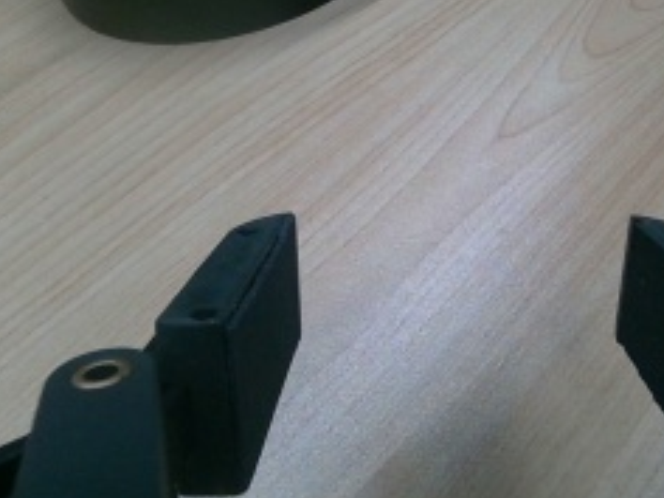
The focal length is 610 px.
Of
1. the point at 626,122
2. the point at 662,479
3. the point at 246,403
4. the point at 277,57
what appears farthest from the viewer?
the point at 277,57

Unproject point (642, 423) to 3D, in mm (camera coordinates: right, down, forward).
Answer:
(64, 36, 120)

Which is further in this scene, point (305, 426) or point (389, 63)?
point (389, 63)

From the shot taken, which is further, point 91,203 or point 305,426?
point 91,203

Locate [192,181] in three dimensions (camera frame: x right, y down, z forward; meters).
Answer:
(-0.040, -0.020, 0.185)

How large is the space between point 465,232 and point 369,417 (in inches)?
2.11

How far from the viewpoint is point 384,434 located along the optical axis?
0.429 feet

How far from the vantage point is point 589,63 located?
0.183m

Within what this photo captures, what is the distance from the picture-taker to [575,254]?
0.478 feet

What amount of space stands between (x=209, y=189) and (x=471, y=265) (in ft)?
0.262

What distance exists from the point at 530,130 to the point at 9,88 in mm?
183

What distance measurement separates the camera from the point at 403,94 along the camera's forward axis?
19.1 cm

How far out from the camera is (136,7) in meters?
0.218

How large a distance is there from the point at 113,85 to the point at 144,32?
24mm

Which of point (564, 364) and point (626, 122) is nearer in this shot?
point (564, 364)

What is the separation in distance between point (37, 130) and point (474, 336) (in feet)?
0.526

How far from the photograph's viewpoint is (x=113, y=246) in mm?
177

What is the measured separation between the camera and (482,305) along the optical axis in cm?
14.3

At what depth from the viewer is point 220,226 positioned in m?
0.173

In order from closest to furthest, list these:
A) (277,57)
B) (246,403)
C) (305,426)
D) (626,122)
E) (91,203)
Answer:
(246,403) < (305,426) < (626,122) < (91,203) < (277,57)

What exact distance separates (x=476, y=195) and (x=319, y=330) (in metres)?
0.056

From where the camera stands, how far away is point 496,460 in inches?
4.83

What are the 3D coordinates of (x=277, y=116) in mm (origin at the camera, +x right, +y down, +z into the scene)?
(-17, -42, 195)
